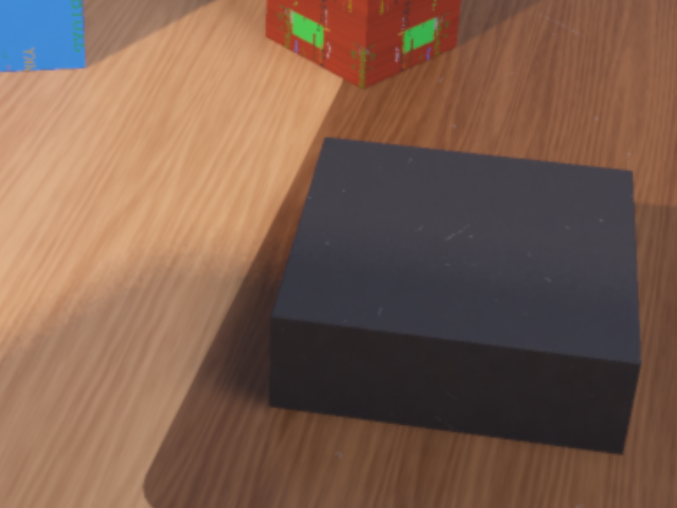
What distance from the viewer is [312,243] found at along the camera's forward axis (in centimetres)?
52.9

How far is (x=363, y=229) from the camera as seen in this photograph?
537 millimetres

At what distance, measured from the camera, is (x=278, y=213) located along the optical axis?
2.032 ft

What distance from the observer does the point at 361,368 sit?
50.2 centimetres

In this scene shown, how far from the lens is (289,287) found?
1.663 ft

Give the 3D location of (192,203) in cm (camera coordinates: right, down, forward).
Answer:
(-6.4, -2.2, 62.4)

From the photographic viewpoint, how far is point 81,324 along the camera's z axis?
0.554 metres

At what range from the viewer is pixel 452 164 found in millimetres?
576

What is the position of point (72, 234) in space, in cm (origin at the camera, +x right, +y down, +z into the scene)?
(-11.2, -0.8, 60.1)

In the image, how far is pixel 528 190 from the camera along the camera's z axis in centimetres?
56.3

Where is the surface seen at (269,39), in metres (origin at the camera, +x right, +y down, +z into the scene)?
(-0.036, -0.113, 0.749)

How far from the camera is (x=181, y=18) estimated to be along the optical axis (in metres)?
0.765
